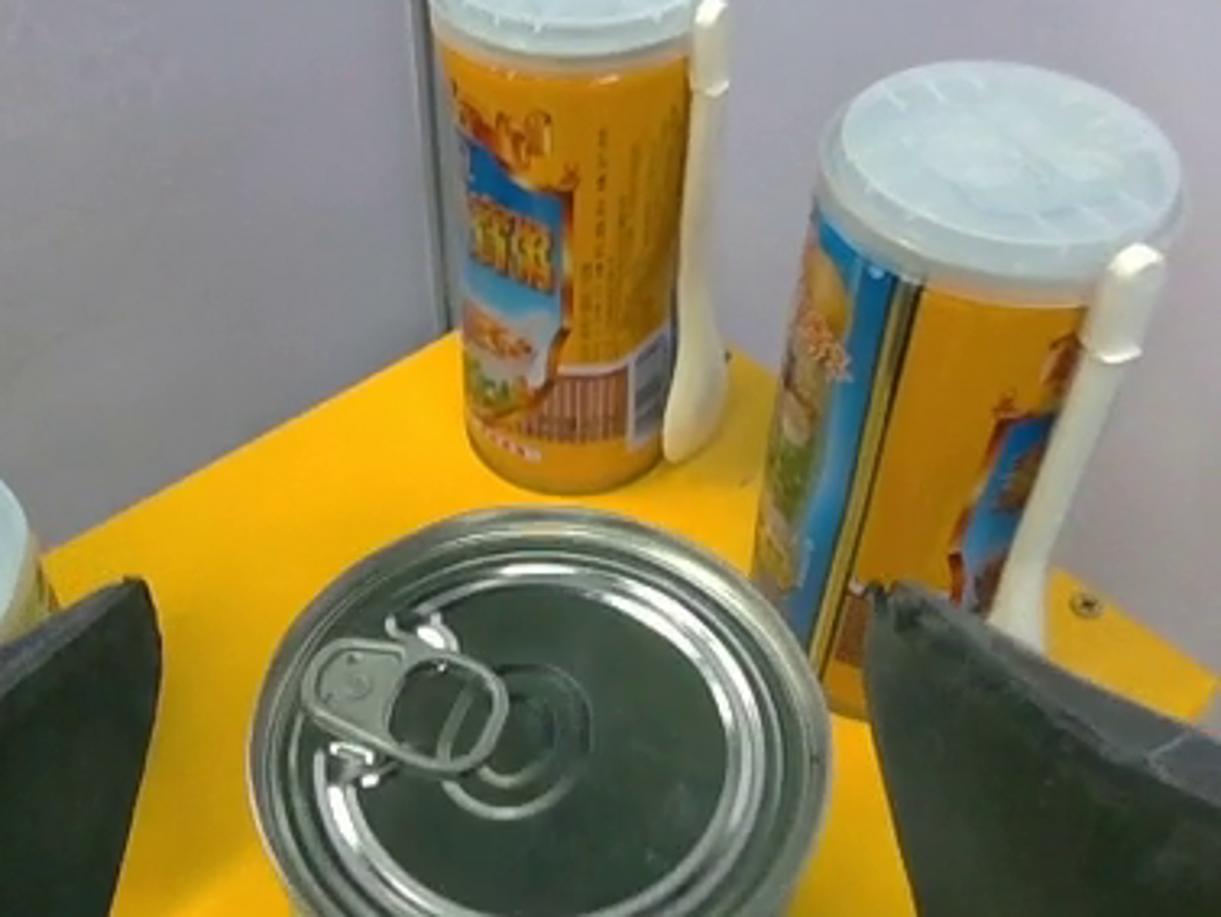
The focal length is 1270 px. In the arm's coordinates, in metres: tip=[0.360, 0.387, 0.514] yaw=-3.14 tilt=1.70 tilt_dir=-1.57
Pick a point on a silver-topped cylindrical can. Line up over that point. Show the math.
Silver-topped cylindrical can: at (539, 753)
Spot straight below the gripper: (509, 818)
Gap right in the image ~ 0.005 m
Gap up in the image ~ 0.011 m
Image right, in the arm's axes = (cos(yaw), sin(yaw)) = (cos(-3.14), sin(-3.14)) = (-1.000, -0.002)
Image up, in the arm's axes = (-sin(yaw), cos(yaw)) = (0.002, -1.000)
Move = gap right * image right + gap up * image up = 0.005 * (-1.000, -0.002) + 0.011 * (0.002, -1.000) = (-0.005, -0.011) m
Goal = tip + move = (0.360, 0.387) + (-0.005, -0.011) = (0.355, 0.376) m
Distance to move = sqrt((-0.005)**2 + (-0.011)**2) = 0.012 m
Lined up already (within 0.02 m)? 0.012 < 0.02, so yes
